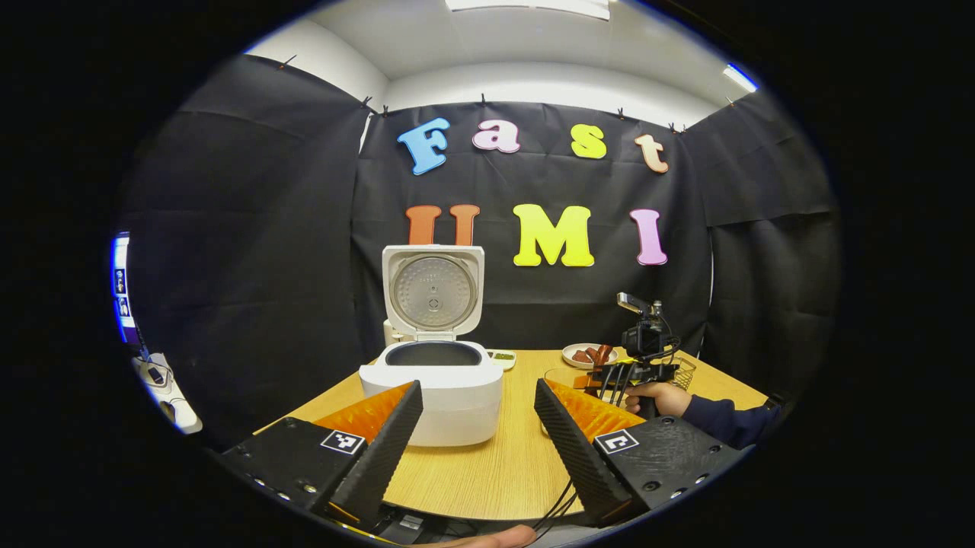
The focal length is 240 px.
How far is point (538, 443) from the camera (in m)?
0.315
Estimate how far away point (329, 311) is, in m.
0.811
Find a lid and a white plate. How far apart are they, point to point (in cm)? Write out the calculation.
Lid: pixel (431, 272), depth ≈ 51.9 cm
White plate: pixel (570, 348), depth ≈ 77.3 cm
Offset in the image plane ≈ 50.0 cm
Depth offset = 77.3 - 51.9 = 25.4 cm
Straight-line distance = √(offset in the image plane² + depth offset²) = √(50.0² + 25.4²) = 56.1 cm
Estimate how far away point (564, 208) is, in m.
0.944
